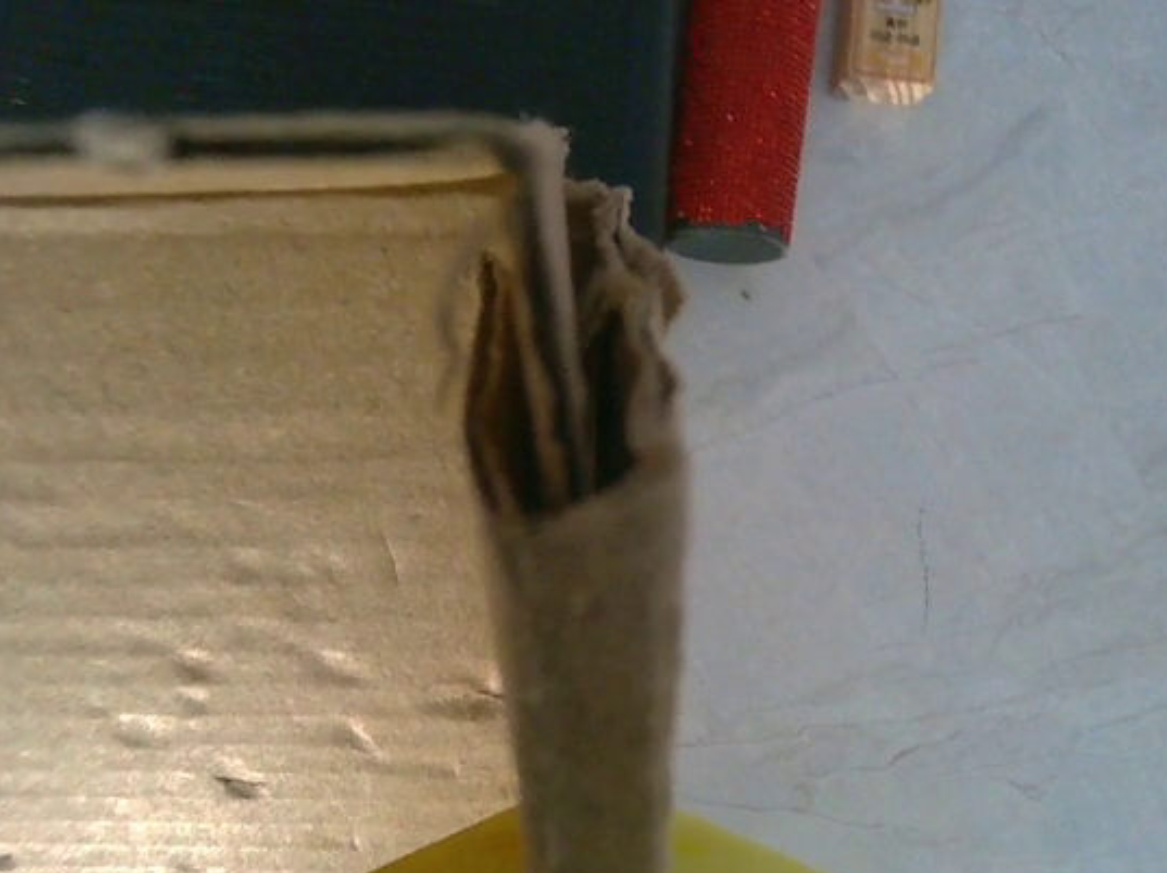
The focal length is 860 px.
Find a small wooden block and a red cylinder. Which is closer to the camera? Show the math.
Small wooden block: pixel (885, 46), depth ~ 26.3 cm
Red cylinder: pixel (744, 122), depth ~ 23.8 cm
Comparison: 23.8 < 26.3
Closer: red cylinder
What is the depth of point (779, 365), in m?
0.281
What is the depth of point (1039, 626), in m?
0.297
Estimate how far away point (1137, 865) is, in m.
0.307
